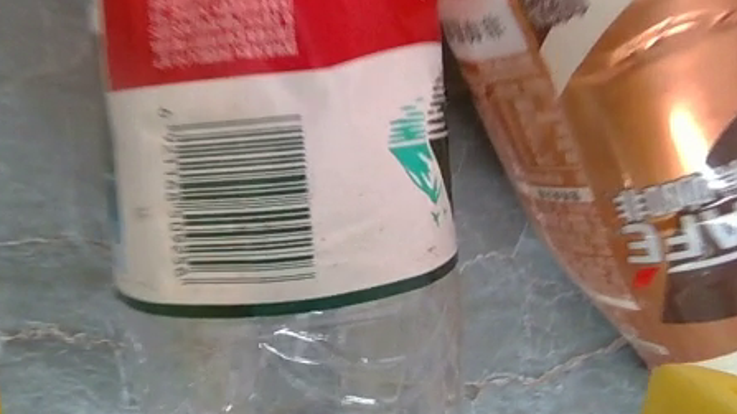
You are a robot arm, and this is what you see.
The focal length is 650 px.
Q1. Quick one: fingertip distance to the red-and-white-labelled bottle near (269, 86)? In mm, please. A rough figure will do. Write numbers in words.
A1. Forty-six millimetres.

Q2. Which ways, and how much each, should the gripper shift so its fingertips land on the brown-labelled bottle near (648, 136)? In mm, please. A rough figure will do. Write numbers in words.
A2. Fifty-nine millimetres to the right, twenty-four millimetres up, thirty-eight millimetres forward.

